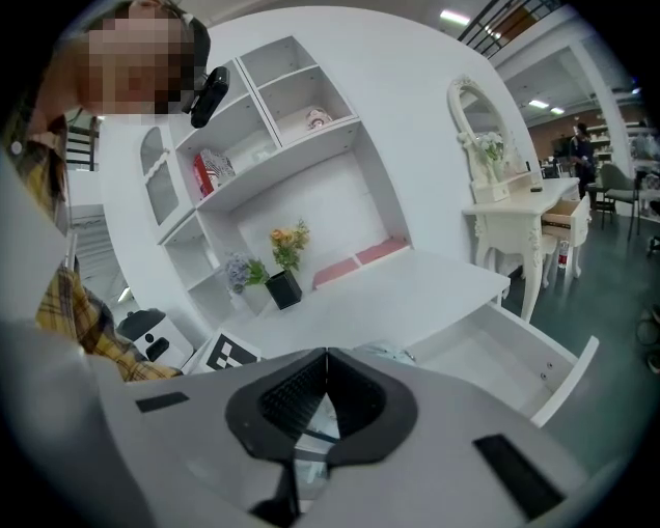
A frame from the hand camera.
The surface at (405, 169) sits 67 centimeters from the camera.
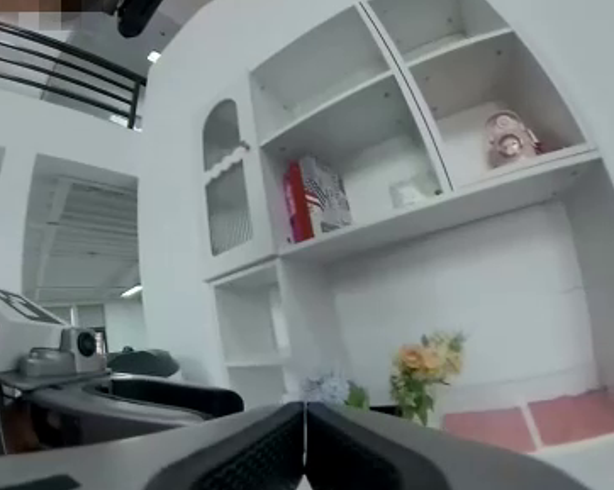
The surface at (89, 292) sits 402 centimeters from the camera.
